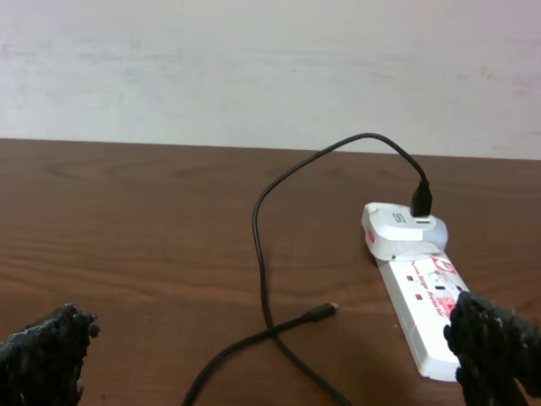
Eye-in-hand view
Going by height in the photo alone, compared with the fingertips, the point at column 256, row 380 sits lower.
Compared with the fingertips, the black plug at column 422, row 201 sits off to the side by 15.1 cm to the right.
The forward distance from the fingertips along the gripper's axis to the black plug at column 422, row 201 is 23.5 cm.
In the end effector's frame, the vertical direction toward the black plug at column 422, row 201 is down.
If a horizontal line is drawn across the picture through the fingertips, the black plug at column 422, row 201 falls above it.
